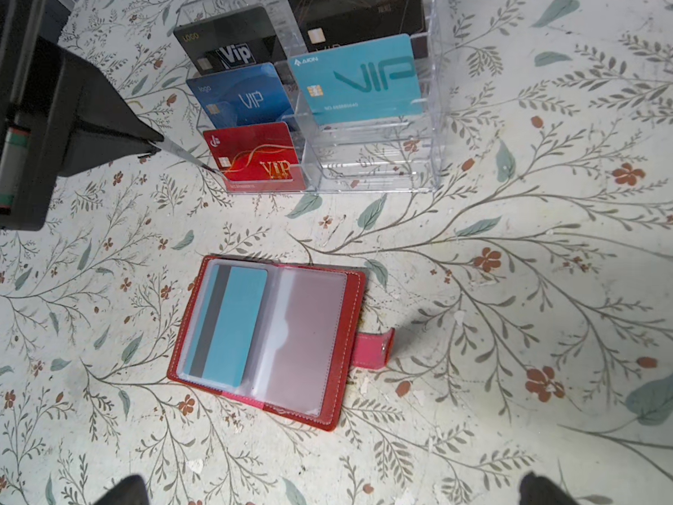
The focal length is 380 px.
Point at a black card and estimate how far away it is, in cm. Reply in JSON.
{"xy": [369, 5], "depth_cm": 23.6}
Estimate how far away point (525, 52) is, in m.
0.28
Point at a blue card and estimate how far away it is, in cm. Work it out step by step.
Position in the image: (358, 81)
Opposite edges: (304, 95), (416, 72)
Size in pixels = √((416 - 304)² + (95 - 72)²) = 114 px
Real size ≈ 8.3 cm
Distance = focal length · real size / size in pixels = 380 · 8.3 / 114 = 27.7 cm
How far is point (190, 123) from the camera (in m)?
0.41
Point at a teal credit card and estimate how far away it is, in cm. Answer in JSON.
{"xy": [215, 363], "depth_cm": 29.0}
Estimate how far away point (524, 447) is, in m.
0.21
